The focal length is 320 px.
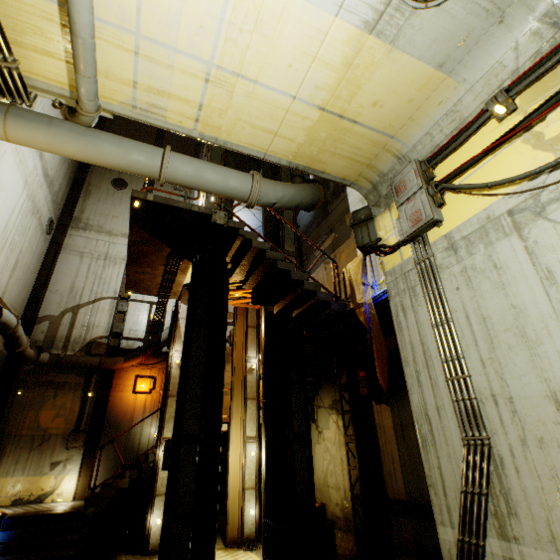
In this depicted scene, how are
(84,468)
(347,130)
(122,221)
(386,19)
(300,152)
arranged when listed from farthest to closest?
(122,221), (84,468), (300,152), (347,130), (386,19)

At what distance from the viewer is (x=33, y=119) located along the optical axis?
4.09 metres

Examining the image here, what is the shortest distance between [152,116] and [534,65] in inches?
188

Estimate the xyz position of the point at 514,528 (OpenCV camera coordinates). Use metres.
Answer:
(2.21, 2.34, 3.16)

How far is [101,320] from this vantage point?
14.2m

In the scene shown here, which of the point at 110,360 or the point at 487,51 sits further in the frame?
the point at 110,360

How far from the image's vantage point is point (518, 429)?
325 centimetres

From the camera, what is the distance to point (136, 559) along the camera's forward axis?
938 cm

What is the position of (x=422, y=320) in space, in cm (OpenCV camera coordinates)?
(197, 55, 450)

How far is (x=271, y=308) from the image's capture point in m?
10.8

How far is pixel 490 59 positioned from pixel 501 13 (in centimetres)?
46

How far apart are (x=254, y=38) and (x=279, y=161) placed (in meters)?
1.93

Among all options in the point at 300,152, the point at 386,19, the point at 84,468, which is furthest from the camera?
the point at 84,468

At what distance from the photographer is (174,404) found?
1172cm

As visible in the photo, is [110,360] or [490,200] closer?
[490,200]

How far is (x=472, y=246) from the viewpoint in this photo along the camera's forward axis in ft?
13.0

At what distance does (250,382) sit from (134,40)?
12.0 metres

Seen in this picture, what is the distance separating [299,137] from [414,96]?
5.57 ft

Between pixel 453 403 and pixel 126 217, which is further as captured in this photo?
pixel 126 217

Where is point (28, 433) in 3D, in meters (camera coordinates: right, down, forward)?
(-9.30, 5.64, 11.62)

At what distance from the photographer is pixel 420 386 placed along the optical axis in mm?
4363

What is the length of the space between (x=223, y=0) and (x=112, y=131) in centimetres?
1909

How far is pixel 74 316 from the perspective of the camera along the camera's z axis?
1381cm
